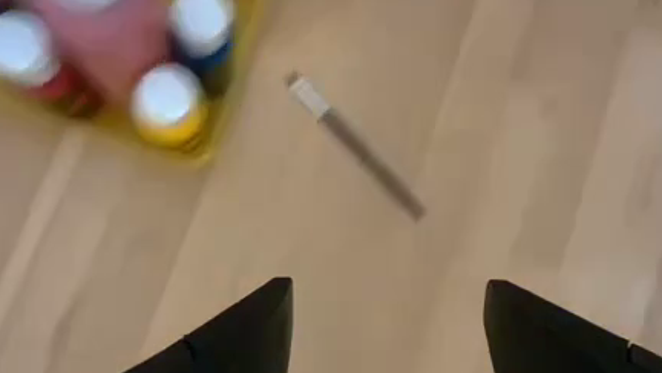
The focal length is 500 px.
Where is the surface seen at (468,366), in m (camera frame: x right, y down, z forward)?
(0.105, 0.138, 0.371)

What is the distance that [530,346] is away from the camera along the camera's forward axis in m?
0.08

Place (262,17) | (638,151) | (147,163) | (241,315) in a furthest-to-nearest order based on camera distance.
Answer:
(638,151) > (262,17) > (147,163) > (241,315)

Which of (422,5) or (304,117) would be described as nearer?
(304,117)

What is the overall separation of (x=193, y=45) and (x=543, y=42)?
0.957 feet

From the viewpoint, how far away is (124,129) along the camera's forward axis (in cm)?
33.1

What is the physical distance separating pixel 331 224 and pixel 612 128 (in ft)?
0.84

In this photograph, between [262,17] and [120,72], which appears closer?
[120,72]

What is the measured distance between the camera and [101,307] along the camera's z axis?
1.047ft

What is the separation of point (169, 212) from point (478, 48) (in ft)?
0.87

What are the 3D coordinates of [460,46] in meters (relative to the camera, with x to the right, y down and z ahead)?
(0.101, -0.108, 0.390)

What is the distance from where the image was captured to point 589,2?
1.382 ft

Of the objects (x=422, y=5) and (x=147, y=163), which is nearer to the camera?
(x=147, y=163)

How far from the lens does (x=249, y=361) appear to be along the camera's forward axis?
0.234ft

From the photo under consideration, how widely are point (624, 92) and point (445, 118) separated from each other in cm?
17.2

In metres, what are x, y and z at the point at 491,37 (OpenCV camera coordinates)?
(0.127, -0.118, 0.397)

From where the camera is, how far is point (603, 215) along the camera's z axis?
40.8cm

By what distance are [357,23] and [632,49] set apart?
247mm

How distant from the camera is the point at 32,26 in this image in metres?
0.23

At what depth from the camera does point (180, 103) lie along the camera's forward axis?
0.24 m

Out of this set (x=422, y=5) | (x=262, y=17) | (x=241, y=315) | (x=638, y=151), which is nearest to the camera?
(x=241, y=315)

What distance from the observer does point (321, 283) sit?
0.35m

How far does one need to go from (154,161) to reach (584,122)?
34.1 cm
